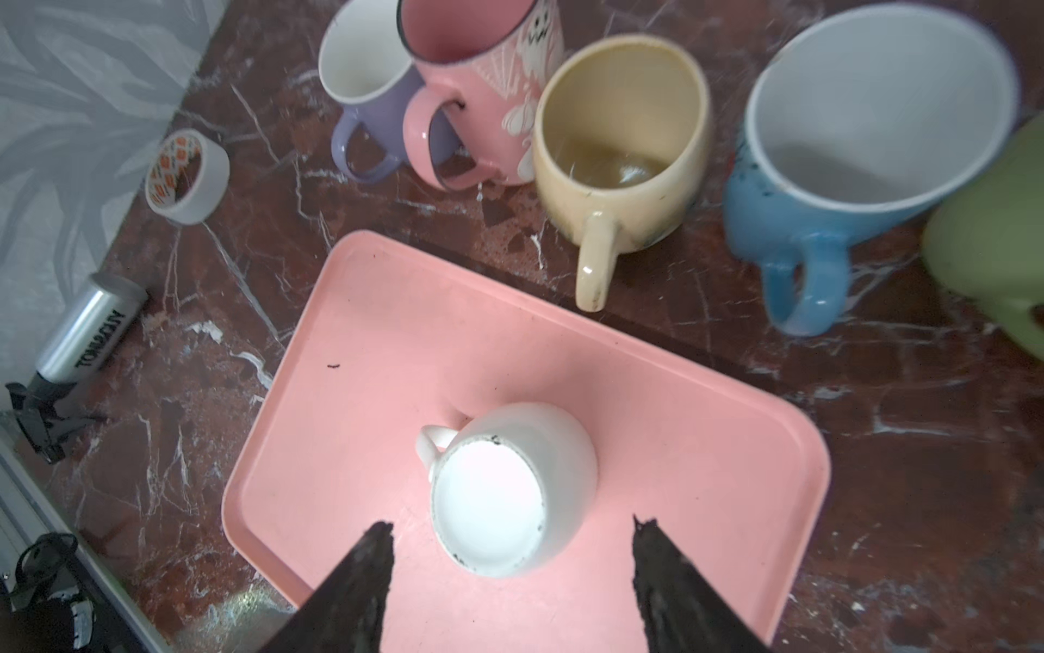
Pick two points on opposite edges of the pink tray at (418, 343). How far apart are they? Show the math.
True size ≈ 38.7 cm
Edges: (268, 397), (784, 605)
Size in pixels = √((784 − 268)² + (605 − 397)²) = 556 px
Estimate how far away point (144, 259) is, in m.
0.42
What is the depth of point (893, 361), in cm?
20.9
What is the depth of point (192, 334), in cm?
37.9
